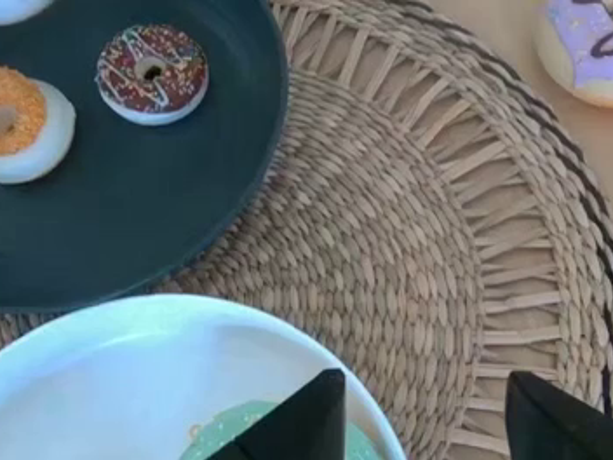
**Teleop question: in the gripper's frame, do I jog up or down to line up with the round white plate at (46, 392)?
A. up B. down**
B.

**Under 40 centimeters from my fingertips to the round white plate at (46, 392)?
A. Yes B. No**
A.

